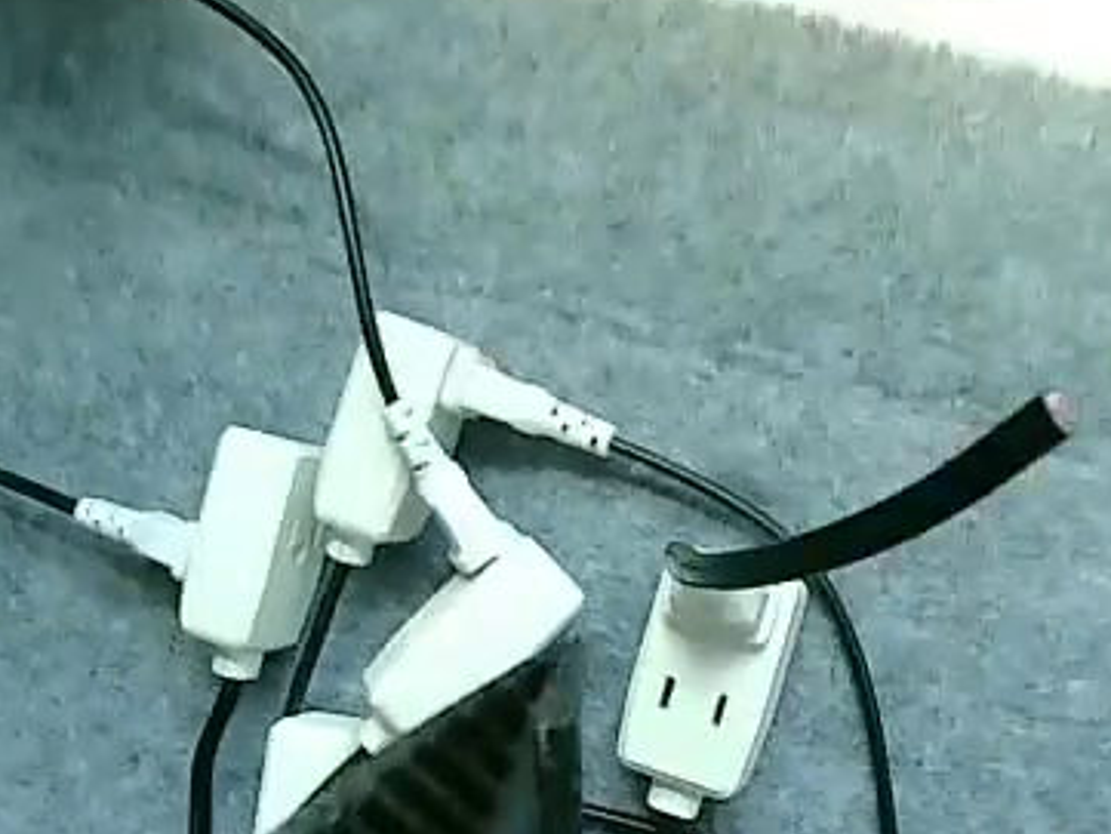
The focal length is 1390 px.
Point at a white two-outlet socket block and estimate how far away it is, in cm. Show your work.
Position in the image: (706, 681)
Edges: (636, 671), (773, 708)
Size in the image = sqrt((773 - 636)**2 + (708 - 671)**2) = 142 px
Real size ~ 3.0 cm
Distance from the camera = focal length * real size / size in the image = 1390 * 3.0 / 142 = 29.4 cm
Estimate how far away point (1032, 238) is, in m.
0.30
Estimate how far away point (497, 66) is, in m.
0.34
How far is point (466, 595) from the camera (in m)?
0.29
